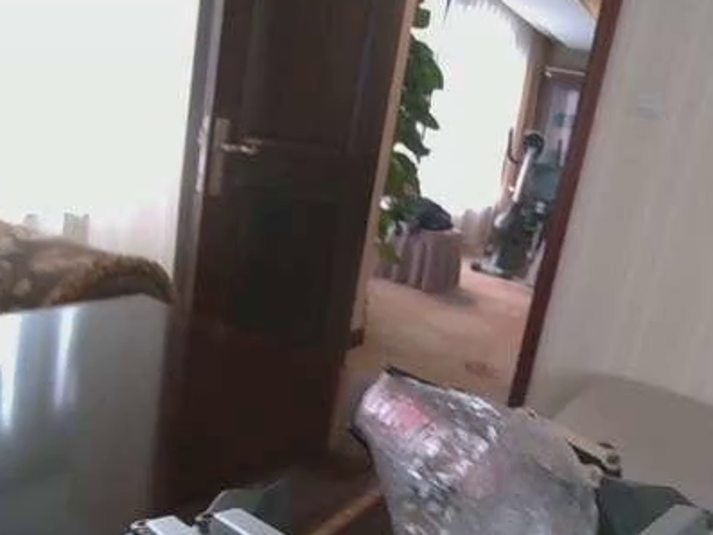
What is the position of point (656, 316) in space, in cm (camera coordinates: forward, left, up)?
(230.2, -100.6, -16.4)

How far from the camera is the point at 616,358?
238.4 cm

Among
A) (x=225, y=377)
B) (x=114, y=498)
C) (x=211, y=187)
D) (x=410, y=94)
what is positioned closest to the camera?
(x=114, y=498)

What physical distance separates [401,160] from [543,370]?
1.576 meters

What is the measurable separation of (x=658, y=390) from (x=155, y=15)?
2.049m

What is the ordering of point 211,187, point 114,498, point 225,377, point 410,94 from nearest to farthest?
point 114,498, point 225,377, point 211,187, point 410,94

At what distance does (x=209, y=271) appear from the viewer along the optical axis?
7.663 ft

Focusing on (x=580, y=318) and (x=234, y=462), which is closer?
(x=234, y=462)

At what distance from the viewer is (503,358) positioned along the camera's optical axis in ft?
11.485

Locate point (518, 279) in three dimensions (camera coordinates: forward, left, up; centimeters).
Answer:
(516.5, -119.2, -8.6)

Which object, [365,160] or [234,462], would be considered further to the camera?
[365,160]

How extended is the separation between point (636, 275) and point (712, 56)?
2.343 feet

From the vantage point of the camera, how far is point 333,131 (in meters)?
2.601

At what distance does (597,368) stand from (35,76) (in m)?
2.350

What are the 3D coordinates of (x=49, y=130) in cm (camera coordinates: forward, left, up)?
(291.8, 119.9, 53.2)

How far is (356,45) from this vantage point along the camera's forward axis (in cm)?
258.7

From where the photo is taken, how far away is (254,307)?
2.512 meters

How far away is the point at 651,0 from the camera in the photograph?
7.344 ft

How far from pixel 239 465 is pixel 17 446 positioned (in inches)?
6.28

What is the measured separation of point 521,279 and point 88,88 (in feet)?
10.593

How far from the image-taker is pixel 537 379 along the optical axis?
8.368ft

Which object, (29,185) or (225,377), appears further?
(29,185)

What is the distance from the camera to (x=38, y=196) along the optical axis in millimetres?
2934
